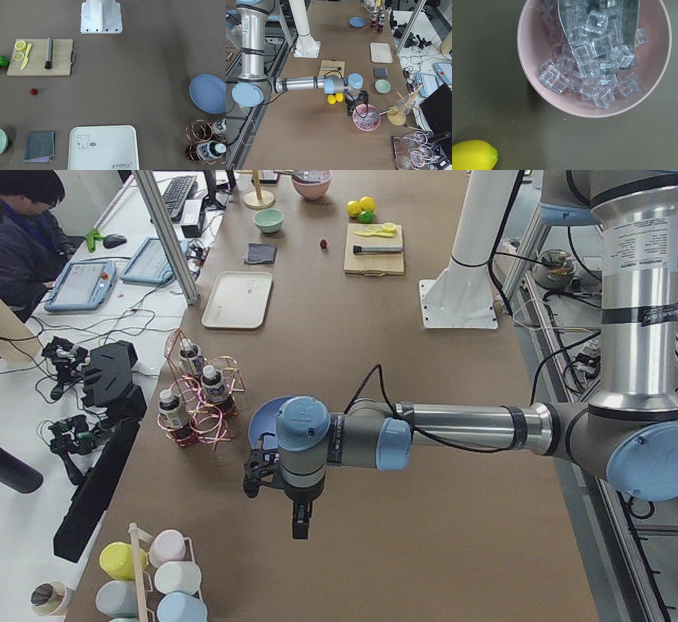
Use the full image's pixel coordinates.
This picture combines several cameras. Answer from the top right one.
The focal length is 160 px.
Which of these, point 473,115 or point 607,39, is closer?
point 607,39

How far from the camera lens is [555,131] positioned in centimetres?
31.6

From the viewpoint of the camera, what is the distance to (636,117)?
1.050 ft

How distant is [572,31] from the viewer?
220 mm

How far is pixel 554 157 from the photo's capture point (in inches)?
12.58

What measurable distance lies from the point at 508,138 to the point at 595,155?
173 mm

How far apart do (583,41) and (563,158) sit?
0.23 m

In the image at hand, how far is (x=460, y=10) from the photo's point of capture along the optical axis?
0.967 feet

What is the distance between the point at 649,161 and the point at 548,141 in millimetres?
208

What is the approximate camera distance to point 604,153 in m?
0.32

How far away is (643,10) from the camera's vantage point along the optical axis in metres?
0.24

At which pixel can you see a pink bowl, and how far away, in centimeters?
(527, 45), 22.6 centimeters

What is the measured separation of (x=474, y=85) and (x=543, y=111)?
13.8cm

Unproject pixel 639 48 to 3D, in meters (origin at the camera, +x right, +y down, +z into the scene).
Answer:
(0.121, -0.059, 0.267)

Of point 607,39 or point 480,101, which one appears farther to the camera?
point 480,101

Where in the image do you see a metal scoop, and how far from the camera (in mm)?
(630, 21), 216 mm

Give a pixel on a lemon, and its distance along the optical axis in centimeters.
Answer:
[473, 155], 26.4 centimeters

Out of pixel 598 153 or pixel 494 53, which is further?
pixel 598 153

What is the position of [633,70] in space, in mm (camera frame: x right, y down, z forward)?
(112, -23, 267)

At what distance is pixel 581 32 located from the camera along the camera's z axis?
21.9cm
